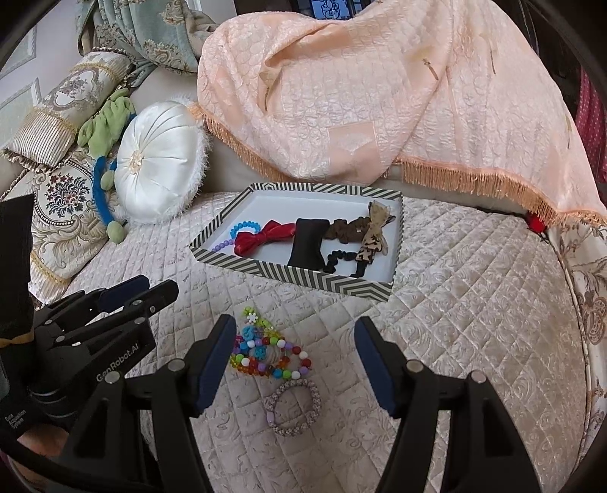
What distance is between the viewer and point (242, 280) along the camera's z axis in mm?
344

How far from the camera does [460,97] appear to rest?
0.860 feet

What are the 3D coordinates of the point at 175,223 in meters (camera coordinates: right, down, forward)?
(-0.303, -0.092, 0.540)

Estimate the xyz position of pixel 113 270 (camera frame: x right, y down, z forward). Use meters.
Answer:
(-0.444, 0.027, 0.448)

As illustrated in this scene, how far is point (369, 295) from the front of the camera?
10.74 inches

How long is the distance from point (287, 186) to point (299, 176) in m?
0.039

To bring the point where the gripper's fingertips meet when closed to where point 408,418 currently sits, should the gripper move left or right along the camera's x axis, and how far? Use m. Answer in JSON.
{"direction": "right", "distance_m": 0.033}

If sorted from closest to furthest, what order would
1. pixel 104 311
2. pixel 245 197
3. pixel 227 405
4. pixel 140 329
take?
pixel 140 329 → pixel 104 311 → pixel 227 405 → pixel 245 197

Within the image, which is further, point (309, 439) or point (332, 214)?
point (332, 214)

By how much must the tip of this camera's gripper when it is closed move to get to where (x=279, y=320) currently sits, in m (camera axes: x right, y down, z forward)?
(-0.018, 0.040, 0.153)

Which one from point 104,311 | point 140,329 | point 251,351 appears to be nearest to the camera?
point 140,329

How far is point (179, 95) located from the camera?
19.75 inches

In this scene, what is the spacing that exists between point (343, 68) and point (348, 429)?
0.612m

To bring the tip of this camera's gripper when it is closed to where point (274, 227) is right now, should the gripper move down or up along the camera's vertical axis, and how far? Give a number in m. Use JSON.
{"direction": "up", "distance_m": 0.089}

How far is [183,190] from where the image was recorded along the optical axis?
1.687ft

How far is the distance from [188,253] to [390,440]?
0.449 meters

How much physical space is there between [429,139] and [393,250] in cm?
22.9

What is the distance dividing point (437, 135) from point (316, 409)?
18.08 inches

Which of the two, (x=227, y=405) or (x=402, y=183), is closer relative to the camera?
(x=227, y=405)

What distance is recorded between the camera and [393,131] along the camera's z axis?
34.5 cm

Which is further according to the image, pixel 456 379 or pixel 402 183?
pixel 402 183

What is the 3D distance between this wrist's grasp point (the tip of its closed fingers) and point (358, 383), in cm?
13.4

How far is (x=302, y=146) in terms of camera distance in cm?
45.5

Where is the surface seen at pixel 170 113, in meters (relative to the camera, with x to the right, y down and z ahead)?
(-0.321, -0.382, 0.458)

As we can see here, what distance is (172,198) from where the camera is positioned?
51.5 centimetres

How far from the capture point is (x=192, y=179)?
1.668 ft

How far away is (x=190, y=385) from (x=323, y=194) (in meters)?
0.440
